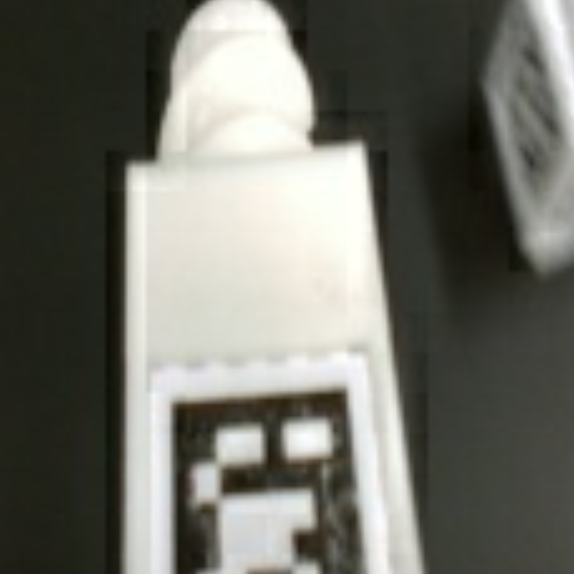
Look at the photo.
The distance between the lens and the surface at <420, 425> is 19.0 cm.
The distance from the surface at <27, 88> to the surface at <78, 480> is 6.4 cm.
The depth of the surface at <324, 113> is 21.0 cm.
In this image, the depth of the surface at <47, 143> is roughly 20.4 cm.
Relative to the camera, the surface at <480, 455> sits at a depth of 18.8 cm.
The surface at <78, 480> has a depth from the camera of 18.2 cm.
